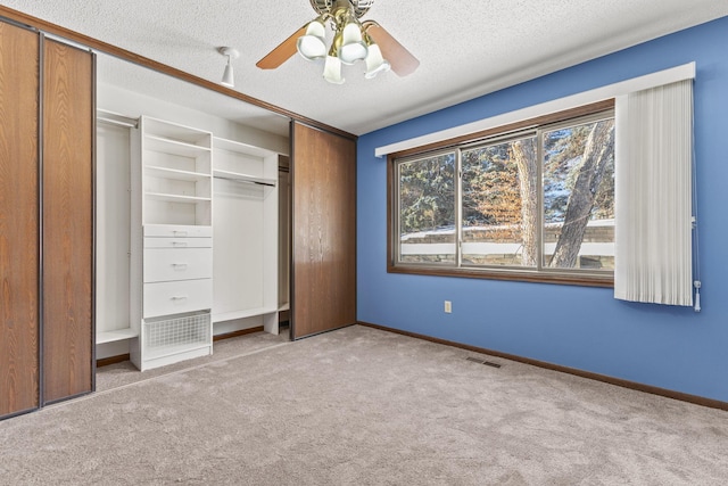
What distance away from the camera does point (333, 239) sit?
418 centimetres

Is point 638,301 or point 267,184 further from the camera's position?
point 267,184

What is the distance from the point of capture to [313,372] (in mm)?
2760

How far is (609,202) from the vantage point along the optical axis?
264 cm

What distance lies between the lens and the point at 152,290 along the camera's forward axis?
9.44 ft

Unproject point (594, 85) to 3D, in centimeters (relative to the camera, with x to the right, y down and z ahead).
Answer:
(173, -118, 261)

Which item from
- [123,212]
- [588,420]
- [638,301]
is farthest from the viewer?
[123,212]

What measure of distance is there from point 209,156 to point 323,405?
245 cm

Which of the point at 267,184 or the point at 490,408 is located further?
the point at 267,184

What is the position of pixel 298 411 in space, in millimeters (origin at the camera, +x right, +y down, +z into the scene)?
(-398, 1025, 2119)

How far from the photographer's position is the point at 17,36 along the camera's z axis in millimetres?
2072

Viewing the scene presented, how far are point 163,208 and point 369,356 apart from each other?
2404 mm

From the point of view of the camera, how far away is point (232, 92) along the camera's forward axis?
315 cm

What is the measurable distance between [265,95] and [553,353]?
3.36 m

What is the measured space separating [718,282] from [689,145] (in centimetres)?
87

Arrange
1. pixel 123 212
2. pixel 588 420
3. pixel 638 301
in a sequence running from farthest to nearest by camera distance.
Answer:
pixel 123 212 → pixel 638 301 → pixel 588 420

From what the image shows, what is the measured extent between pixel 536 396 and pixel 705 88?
2235mm

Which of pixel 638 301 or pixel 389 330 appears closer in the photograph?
pixel 638 301

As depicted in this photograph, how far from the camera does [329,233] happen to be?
4.12 metres

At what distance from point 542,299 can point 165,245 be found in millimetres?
3197

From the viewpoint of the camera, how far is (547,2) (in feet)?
6.66

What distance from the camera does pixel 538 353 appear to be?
2.89m

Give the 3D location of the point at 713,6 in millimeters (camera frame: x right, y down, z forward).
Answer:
(2065, -1397, 2055)
